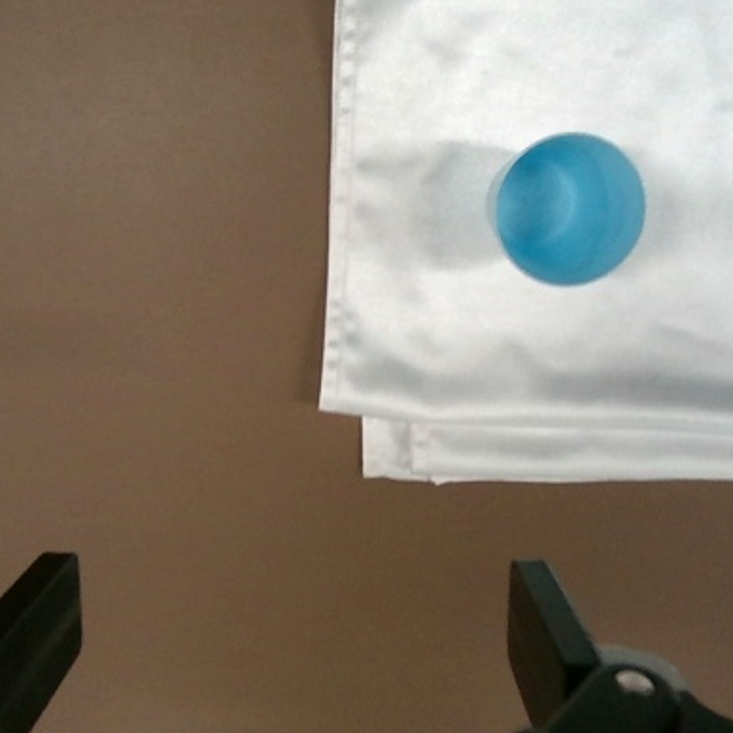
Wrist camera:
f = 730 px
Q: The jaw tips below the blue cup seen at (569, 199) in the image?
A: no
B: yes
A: B
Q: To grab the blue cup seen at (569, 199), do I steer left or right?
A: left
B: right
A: B
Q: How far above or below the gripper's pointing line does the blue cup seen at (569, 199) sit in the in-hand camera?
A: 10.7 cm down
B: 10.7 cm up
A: B
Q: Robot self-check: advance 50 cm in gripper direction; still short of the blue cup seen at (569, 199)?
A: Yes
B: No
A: B
